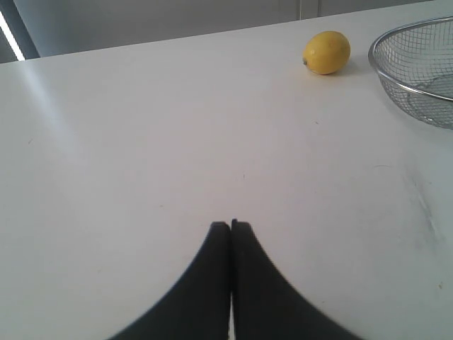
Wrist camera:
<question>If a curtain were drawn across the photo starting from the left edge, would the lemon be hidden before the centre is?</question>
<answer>No</answer>
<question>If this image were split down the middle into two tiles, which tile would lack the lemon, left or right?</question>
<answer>Left</answer>
